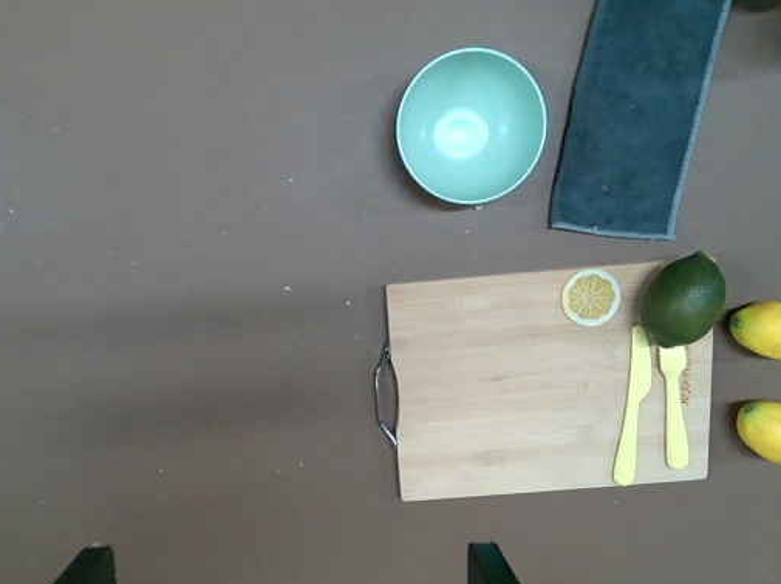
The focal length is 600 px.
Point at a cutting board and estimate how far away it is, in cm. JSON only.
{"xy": [512, 391], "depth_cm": 62.3}
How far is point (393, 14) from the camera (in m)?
0.558
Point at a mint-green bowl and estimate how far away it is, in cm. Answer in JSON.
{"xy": [472, 110], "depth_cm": 56.3}
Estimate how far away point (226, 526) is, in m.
0.669
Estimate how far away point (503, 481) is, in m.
0.642
